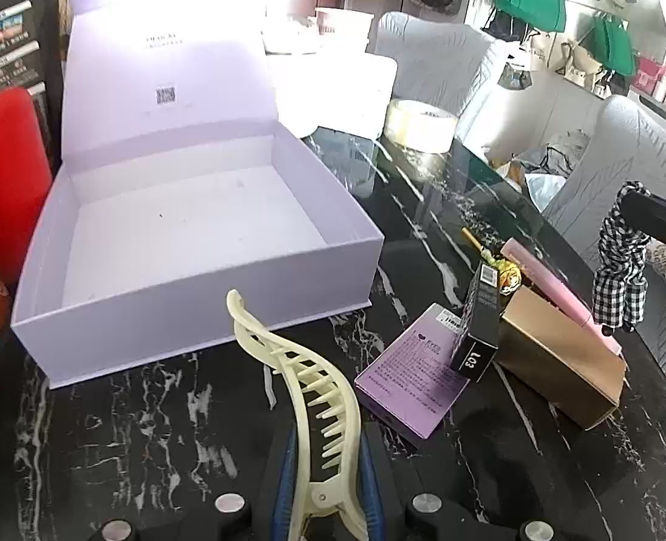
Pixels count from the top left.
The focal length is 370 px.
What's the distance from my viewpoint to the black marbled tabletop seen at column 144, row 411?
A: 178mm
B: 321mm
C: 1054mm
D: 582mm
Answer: A: 178mm
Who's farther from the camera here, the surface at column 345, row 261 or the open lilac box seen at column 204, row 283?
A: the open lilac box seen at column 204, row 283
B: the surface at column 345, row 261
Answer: B: the surface at column 345, row 261
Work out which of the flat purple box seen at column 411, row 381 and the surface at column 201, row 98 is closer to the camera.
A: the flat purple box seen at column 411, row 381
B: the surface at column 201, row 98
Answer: A: the flat purple box seen at column 411, row 381
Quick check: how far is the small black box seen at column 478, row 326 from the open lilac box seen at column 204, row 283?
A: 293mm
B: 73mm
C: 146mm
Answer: C: 146mm
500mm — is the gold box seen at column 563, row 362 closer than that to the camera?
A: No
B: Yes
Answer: B: Yes
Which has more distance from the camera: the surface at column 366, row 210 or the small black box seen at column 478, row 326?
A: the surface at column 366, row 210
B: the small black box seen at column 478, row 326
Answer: A: the surface at column 366, row 210
